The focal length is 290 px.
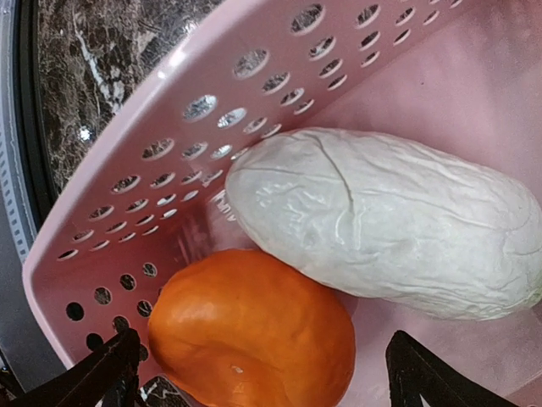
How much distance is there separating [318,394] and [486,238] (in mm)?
71

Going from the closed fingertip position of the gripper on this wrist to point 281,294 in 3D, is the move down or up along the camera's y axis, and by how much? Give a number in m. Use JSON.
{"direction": "up", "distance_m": 0.024}

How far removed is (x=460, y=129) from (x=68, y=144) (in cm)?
24.0

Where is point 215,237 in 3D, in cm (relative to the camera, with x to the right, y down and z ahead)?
(-2.4, 1.7, 14.4)

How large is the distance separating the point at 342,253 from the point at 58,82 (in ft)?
0.770

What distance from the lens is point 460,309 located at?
0.067 m

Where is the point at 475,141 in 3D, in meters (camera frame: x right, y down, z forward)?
(0.088, -0.026, 0.096)

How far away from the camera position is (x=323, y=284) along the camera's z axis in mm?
87

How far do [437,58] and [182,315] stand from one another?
0.138m

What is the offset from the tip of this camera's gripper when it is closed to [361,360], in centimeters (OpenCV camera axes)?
(5.0, 2.9, 3.6)

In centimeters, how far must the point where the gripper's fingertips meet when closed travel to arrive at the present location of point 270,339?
1.8

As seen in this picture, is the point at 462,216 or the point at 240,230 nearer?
the point at 462,216

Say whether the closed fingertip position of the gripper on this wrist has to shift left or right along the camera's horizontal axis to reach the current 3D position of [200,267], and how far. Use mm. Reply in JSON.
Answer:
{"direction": "left", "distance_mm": 22}

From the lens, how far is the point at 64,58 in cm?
16.9

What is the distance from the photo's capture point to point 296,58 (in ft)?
0.207

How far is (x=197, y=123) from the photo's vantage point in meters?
0.066

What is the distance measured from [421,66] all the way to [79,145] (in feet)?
0.688

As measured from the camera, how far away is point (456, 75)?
0.309 ft

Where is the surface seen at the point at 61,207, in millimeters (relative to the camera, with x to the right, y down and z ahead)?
(-53, 1, 63)

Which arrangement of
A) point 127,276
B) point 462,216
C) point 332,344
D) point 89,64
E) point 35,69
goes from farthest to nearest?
point 35,69
point 89,64
point 127,276
point 332,344
point 462,216

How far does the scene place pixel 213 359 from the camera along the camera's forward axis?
90mm

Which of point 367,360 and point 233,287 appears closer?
point 233,287

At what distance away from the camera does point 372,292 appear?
3.06 inches

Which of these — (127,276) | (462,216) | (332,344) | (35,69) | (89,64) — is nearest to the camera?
(462,216)

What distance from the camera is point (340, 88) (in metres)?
0.101

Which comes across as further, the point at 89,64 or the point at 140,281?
the point at 89,64

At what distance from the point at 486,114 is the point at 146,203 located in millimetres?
138
